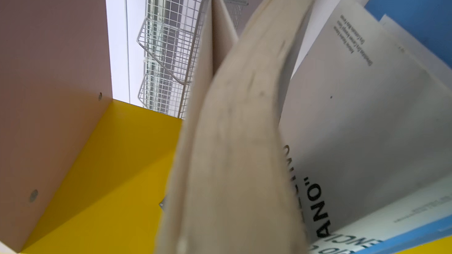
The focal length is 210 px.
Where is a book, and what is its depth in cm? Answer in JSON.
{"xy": [402, 149], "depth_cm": 10.1}
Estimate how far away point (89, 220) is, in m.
0.206
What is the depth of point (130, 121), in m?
0.293
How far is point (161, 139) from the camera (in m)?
0.293
